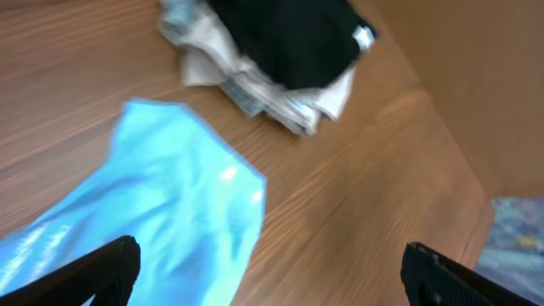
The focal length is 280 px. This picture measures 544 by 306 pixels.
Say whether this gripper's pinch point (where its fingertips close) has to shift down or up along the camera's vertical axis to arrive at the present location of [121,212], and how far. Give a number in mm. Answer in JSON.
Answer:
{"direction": "down", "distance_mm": 33}

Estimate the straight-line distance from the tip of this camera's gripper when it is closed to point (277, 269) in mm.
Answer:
327

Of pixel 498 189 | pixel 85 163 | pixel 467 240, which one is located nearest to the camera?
pixel 85 163

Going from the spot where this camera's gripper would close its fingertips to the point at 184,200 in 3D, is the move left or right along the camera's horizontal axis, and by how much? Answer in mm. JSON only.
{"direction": "left", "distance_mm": 113}

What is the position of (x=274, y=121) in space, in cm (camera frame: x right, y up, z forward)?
(0.2, 5.2, 45.7)

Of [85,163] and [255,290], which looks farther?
[255,290]

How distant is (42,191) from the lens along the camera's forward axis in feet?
0.93

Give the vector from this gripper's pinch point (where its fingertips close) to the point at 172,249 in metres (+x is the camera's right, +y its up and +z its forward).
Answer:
(-0.120, -0.082, 0.236)

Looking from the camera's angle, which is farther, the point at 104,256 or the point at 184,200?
the point at 184,200

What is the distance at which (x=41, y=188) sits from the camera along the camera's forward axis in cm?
28.4

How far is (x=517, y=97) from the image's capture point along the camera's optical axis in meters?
0.63

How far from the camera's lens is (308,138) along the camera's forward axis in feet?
1.59

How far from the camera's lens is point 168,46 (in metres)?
0.40

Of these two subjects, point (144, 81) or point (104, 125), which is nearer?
point (104, 125)

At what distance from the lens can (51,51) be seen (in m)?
0.32

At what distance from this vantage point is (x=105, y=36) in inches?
14.01

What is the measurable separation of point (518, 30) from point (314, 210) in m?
0.58

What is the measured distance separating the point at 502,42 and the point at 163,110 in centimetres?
71.1

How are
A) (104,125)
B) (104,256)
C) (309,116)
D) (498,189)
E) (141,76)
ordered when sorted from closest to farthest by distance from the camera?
(104,256), (104,125), (141,76), (309,116), (498,189)

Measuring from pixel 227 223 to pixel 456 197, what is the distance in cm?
60.8

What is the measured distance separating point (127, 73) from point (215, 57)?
11.9cm

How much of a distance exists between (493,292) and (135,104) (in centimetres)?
38.1

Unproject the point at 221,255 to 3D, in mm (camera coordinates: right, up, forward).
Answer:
(-67, -133, 359)

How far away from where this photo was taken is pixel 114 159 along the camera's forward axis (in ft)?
1.07

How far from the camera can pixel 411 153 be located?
636mm

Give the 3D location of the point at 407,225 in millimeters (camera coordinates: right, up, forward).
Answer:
(275, -148, 562)

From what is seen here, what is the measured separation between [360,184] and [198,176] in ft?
1.01
